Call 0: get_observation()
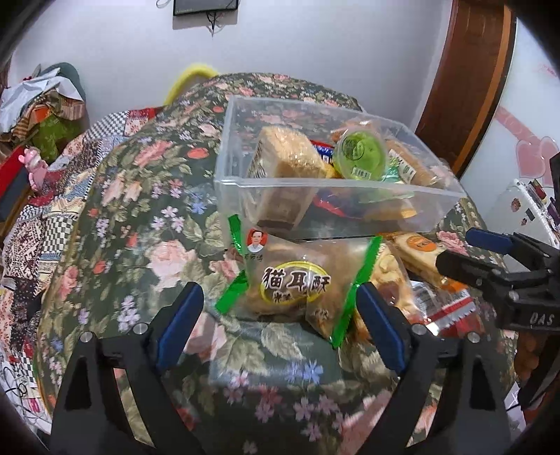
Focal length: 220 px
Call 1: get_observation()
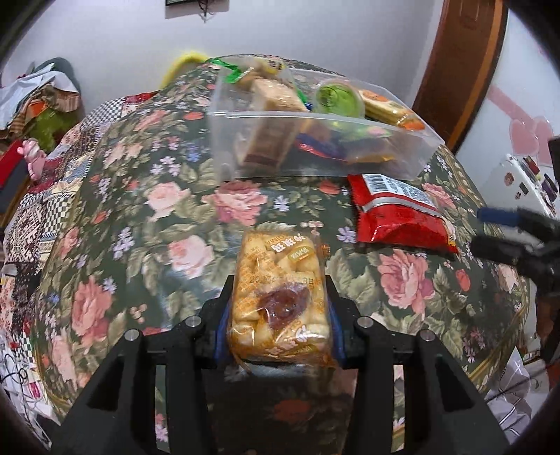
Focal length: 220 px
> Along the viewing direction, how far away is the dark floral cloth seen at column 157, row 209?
0.166 meters
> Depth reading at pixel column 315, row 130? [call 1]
0.165 meters
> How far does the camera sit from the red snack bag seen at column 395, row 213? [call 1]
0.159 meters
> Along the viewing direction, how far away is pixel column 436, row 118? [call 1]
1.472 meters
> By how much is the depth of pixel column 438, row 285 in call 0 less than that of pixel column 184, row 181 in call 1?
0.067 meters
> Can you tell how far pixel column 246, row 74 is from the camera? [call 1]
0.171 meters
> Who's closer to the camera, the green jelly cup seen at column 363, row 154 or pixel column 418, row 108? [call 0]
the green jelly cup seen at column 363, row 154
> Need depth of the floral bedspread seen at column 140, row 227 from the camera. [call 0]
0.175 meters
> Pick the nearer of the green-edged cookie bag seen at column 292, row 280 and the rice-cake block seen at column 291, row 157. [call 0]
the green-edged cookie bag
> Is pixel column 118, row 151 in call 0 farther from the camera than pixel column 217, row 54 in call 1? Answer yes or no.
no
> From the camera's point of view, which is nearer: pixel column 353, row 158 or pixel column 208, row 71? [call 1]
pixel column 353, row 158
